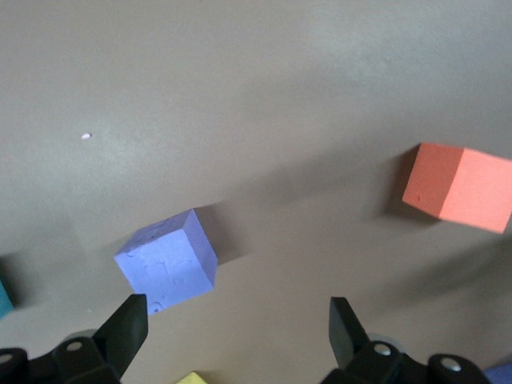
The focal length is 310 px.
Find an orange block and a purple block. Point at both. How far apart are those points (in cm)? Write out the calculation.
Orange block: at (461, 186), depth ≈ 25.1 cm
Purple block: at (168, 260), depth ≈ 25.2 cm
Offset across the image ≈ 24.7 cm
Depth offset = 25.2 - 25.1 = 0.1 cm
Total distance = sqrt(offset across the image^2 + depth offset^2) = sqrt(24.7^2 + 0.1^2) = 24.7 cm
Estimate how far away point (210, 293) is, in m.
0.33
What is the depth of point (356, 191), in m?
0.31
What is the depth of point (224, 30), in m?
0.27
